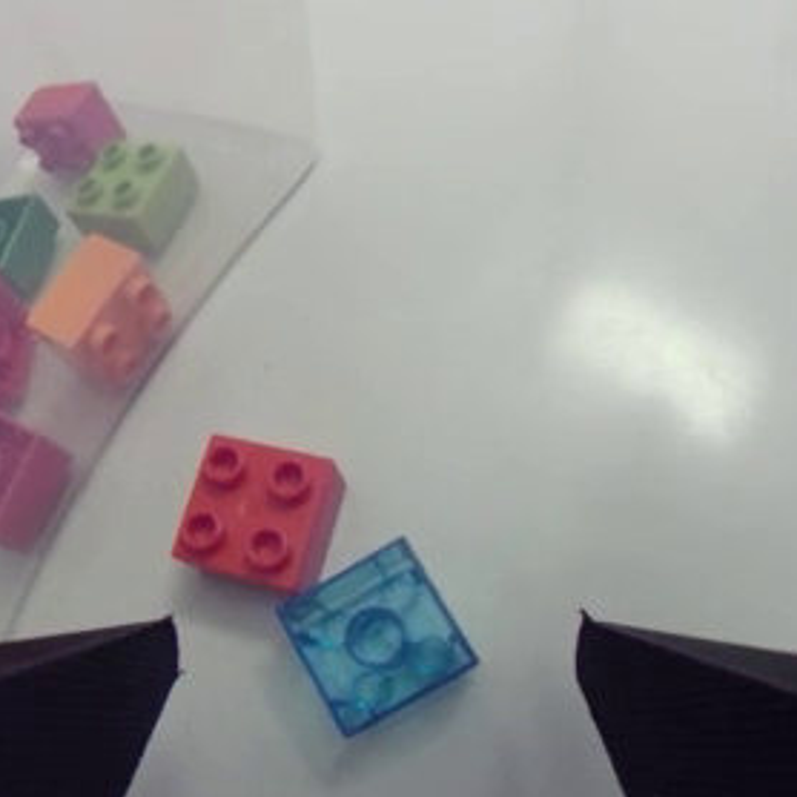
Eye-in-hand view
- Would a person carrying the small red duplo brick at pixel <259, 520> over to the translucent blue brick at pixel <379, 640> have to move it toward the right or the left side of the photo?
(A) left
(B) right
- (B) right
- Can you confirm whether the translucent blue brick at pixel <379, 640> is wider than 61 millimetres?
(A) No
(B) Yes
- (A) No
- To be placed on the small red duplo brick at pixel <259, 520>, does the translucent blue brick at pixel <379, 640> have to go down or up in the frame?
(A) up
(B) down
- (A) up
